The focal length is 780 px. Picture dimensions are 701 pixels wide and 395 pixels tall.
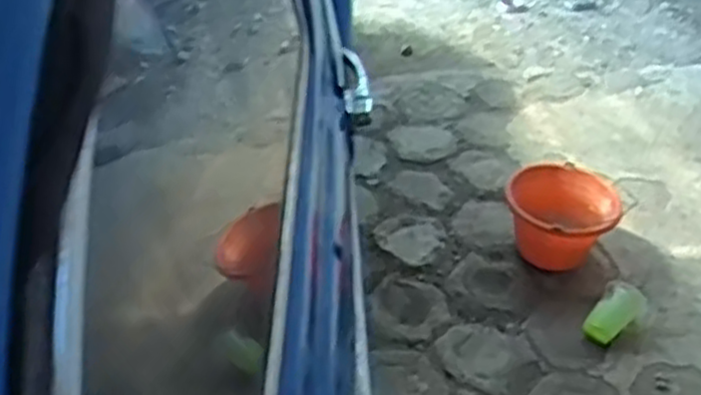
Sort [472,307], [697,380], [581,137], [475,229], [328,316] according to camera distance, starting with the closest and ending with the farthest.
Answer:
[328,316]
[697,380]
[472,307]
[475,229]
[581,137]

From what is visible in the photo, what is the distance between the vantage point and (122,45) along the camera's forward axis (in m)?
2.750

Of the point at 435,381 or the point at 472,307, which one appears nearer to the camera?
the point at 435,381

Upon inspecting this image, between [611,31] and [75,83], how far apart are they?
2592mm

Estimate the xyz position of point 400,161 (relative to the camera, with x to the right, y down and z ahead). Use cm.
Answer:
(13.1, -9.6, 207.1)

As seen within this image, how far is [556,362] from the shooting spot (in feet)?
5.201

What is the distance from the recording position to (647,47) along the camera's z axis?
100.64 inches

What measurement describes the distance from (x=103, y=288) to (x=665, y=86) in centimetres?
166.9

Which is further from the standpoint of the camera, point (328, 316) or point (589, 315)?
point (589, 315)

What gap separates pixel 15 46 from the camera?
240 mm

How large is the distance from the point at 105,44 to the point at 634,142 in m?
2.037

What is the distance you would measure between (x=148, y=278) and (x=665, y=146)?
59.17 inches

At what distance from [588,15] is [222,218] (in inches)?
55.03

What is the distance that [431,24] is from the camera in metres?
2.751

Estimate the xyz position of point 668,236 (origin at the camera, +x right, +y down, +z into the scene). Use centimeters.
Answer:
(72.4, 9.0, 181.6)

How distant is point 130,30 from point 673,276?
6.343 ft

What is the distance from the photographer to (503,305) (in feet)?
5.572

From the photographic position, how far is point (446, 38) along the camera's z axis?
265.6cm

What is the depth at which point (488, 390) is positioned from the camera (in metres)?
1.527

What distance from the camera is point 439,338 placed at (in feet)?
5.257

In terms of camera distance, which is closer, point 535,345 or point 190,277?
point 535,345

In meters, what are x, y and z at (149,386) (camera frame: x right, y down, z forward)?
(-0.560, 0.525, 2.162)

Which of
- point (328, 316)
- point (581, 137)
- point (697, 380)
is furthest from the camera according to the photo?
point (581, 137)
